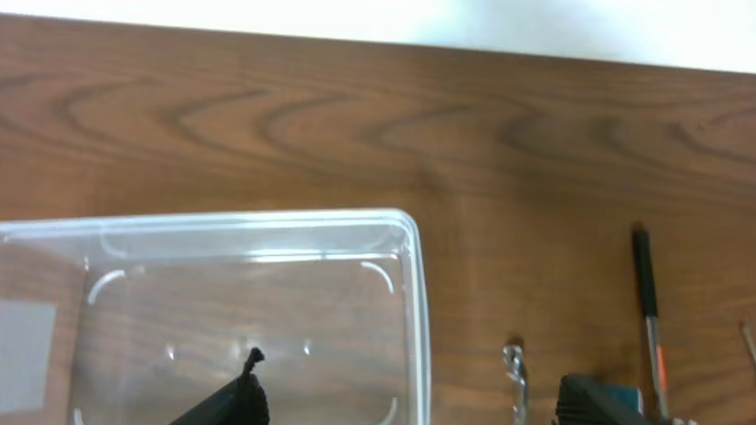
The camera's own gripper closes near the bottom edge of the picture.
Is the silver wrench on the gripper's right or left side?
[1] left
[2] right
2

